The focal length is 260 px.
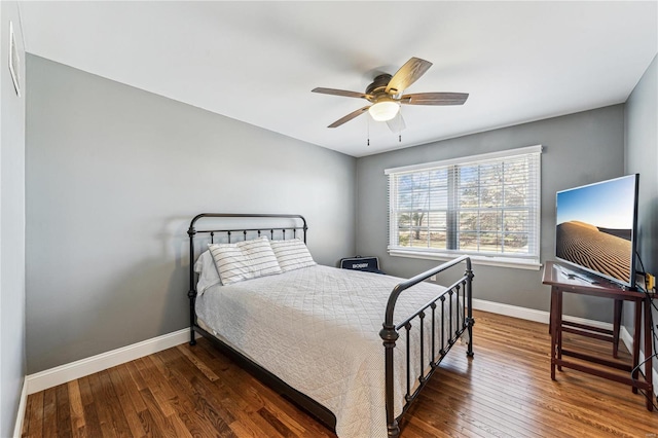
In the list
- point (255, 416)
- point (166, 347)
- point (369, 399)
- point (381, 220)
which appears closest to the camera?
point (369, 399)

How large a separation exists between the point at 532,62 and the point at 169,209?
3319 mm

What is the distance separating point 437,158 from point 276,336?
3391mm

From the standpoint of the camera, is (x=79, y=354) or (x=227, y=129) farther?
(x=227, y=129)

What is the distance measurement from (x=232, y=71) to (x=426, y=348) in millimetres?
2503

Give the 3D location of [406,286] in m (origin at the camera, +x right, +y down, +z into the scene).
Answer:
(0.41, 0.35, 1.39)

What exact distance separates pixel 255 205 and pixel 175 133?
1.15 metres

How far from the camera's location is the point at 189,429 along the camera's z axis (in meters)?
1.58

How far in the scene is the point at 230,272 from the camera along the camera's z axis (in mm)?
2457

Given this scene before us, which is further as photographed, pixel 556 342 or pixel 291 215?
pixel 291 215

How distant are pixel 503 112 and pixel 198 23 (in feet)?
9.88

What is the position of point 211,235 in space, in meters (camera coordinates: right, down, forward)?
(-1.28, 0.18, 2.87)

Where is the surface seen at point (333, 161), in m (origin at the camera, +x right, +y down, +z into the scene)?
(0.08, -0.97, 4.48)

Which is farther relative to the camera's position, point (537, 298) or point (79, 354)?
point (537, 298)

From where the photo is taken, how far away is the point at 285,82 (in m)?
2.27

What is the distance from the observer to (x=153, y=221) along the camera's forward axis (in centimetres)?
248

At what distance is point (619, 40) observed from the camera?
1.74 meters

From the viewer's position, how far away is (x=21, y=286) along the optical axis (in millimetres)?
1661

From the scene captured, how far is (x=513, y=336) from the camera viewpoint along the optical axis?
276cm

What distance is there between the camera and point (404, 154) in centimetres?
432

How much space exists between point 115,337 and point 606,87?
485 centimetres

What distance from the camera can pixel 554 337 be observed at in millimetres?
2023

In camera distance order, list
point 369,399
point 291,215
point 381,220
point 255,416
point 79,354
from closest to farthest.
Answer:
point 369,399 < point 255,416 < point 79,354 < point 291,215 < point 381,220
